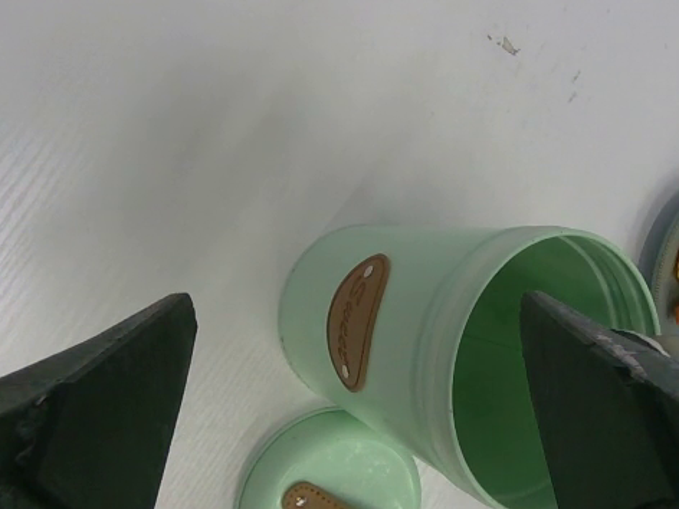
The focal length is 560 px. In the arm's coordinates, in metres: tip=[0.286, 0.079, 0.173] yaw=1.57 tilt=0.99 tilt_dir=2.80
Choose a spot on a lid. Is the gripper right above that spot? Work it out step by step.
Lid: pixel (330, 478)
Spot straight below the gripper: (217, 276)
Offset right in the image ≈ 0.056 m
Offset up in the image ≈ -0.108 m
Image right, in the arm's axes = (cos(yaw), sin(yaw)) = (cos(1.57), sin(1.57)) = (0.001, 1.000)
Image up, in the arm's axes = (-sin(yaw), cos(yaw)) = (-1.000, 0.001)
Move = offset right × image right + offset up × image up = 0.056 × (0.001, 1.000) + (-0.108) × (-1.000, 0.001) = (0.108, 0.056) m
Target = tip + move = (0.286, 0.079) + (0.108, 0.056) = (0.394, 0.135) m
Distance to move = √(0.108² + 0.056²) = 0.122 m
Lined up (within 0.02 m)? 0.122 ≥ 0.02, so no
